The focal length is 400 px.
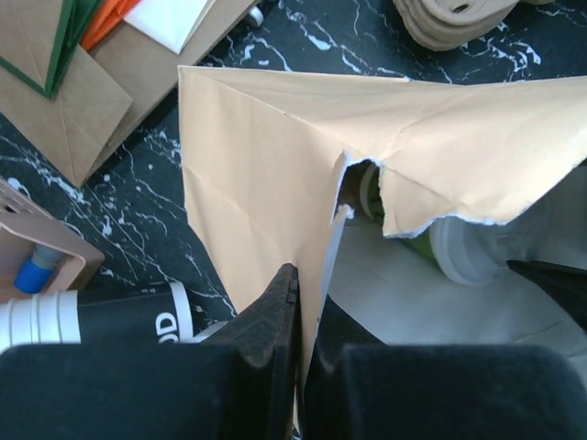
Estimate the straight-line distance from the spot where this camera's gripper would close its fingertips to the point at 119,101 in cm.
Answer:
30.3

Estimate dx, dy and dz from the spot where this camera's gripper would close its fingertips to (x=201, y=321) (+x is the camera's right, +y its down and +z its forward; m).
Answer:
(-0.102, 0.091, 0.284)

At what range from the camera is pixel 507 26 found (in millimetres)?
430

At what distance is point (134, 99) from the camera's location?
39.5 centimetres

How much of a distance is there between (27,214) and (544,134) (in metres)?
0.450

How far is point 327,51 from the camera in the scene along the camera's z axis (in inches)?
16.98

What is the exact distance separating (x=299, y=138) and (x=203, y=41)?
327mm

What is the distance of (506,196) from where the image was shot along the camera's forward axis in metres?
0.071

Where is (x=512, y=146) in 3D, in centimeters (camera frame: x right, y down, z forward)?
(4.4, -1.5, 7.8)

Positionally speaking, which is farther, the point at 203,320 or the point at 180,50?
the point at 203,320

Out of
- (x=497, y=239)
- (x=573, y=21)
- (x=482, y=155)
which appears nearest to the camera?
(x=482, y=155)

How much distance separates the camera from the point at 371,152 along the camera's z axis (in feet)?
0.295

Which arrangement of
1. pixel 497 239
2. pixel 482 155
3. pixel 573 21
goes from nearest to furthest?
pixel 482 155
pixel 497 239
pixel 573 21

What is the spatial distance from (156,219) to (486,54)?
1.330ft

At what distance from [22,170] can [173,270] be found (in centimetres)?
19.6

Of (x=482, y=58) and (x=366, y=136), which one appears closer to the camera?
(x=366, y=136)

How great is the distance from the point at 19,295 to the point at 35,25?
261mm

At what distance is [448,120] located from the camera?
9.1cm

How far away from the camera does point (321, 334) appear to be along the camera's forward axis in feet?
0.266

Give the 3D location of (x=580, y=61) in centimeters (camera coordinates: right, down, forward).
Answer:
(32.1, -17.7, 43.0)

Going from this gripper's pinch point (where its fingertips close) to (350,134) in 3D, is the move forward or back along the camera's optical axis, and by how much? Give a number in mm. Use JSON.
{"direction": "back", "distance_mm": 50}

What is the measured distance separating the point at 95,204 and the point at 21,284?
0.350ft

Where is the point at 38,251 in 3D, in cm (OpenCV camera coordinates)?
(-25.7, 3.2, 40.2)

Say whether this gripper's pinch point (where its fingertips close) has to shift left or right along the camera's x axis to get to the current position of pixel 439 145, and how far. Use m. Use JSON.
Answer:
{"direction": "right", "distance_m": 0.030}

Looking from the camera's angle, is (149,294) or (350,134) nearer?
(350,134)

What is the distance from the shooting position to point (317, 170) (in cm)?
10.9

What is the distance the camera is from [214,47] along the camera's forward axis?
0.399 m
